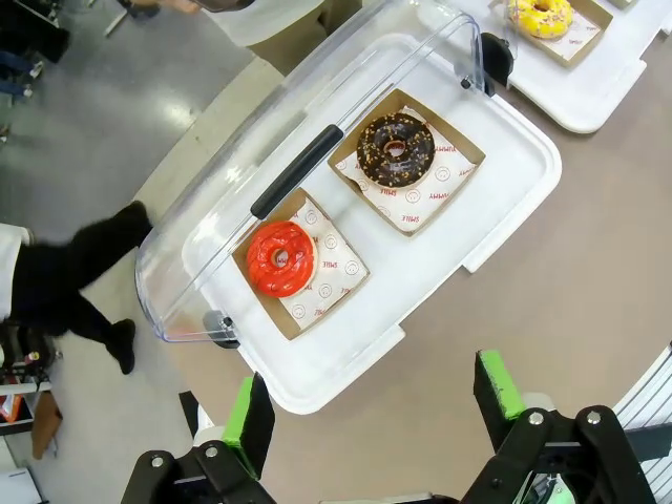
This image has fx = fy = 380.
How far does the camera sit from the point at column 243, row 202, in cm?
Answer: ~31.0 centimeters
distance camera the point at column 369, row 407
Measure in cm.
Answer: ~43.8 centimeters
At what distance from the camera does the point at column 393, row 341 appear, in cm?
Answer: ~41.5 centimeters
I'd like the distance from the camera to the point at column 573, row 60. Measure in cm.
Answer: ~37.9 centimeters
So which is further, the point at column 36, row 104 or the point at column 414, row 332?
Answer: The point at column 36, row 104
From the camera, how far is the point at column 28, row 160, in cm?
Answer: ~232.1 centimeters
